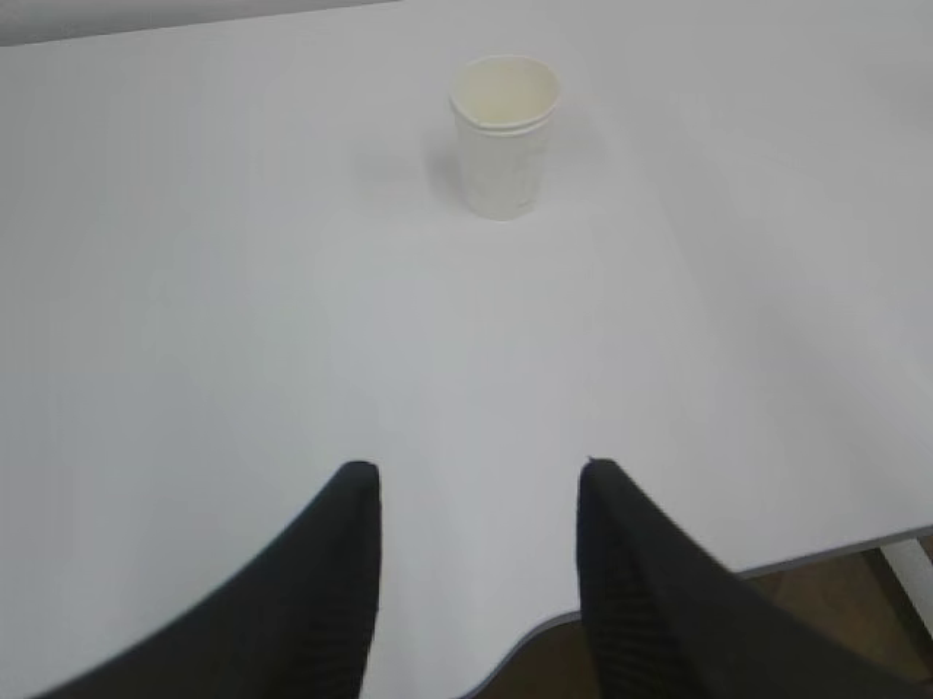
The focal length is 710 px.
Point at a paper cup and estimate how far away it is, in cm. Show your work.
Location: (503, 95)
Endpoints: (480, 215), (512, 56)
Size in pixels = √((512 - 480)² + (215 - 56)²) = 162 px
True size ≈ 10.6 cm
Depth = focal length × true size / size in pixels = 710 × 10.6 / 162 = 46.5 cm
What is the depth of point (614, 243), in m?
0.49
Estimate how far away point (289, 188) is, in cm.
52.8
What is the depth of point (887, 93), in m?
0.59
